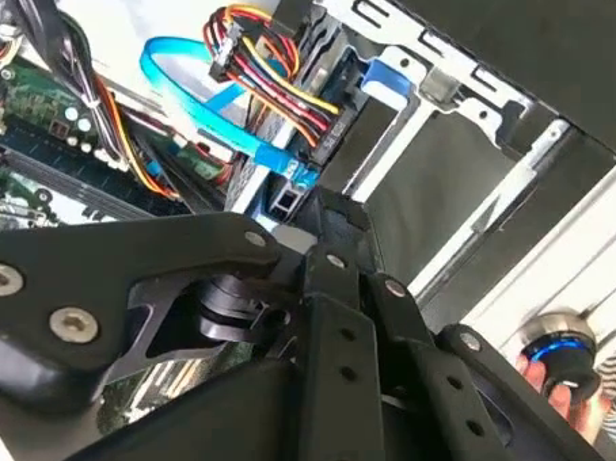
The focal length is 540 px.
In camera coordinates, the point at (395, 138) has a depth of 20.6 cm.
The camera is separated from the point at (419, 33) by 17.3 cm.
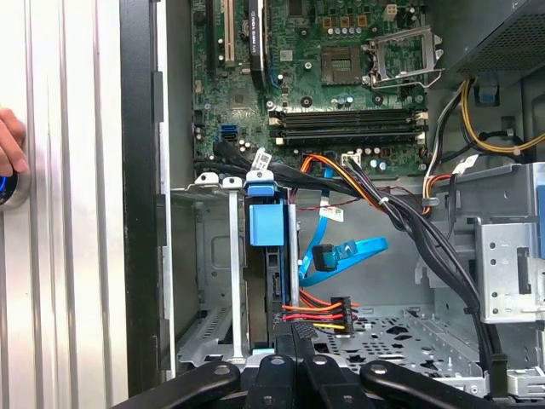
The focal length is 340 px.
In camera coordinates, the point at (381, 380) has a depth of 10.7 cm.
The camera is separated from the point at (348, 295) by 36.7 cm.
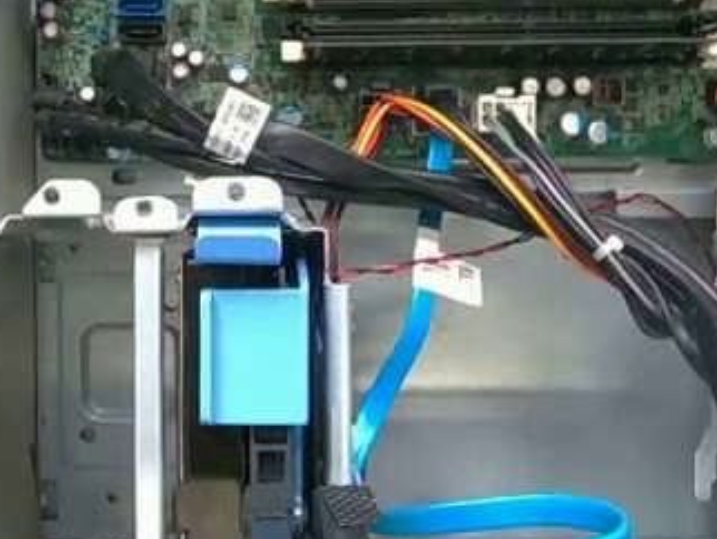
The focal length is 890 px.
In camera coordinates, the point at (286, 324) has a depth of 17.2 cm.
The camera is separated from the point at (81, 52) by 29.7 cm.
